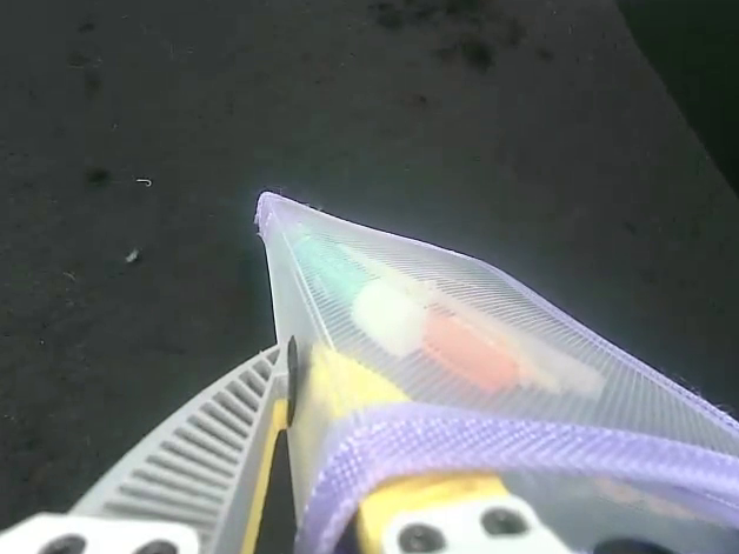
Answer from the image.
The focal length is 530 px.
Taking depth into account, what's the distance between pixel (391, 117) and pixel (684, 149)?
Answer: From pixel (391, 117) to pixel (684, 149) it is 19.6 cm.
Tell me the distance between pixel (630, 179) and pixel (491, 79).
Answer: From pixel (630, 179) to pixel (491, 79) it is 10.9 cm.
Could you tell me how far apart pixel (617, 234) and pixel (86, 235) really are?
Answer: The distance of pixel (617, 234) from pixel (86, 235) is about 30.9 cm.
Depth of pixel (391, 117) from the viewer?
Answer: Looking through the camera, pixel (391, 117) is about 32.5 cm away.
Which is nearer to the camera, would you say: pixel (86, 235) or pixel (618, 229)?
Answer: Between pixel (86, 235) and pixel (618, 229), the one closer to the camera is pixel (86, 235).
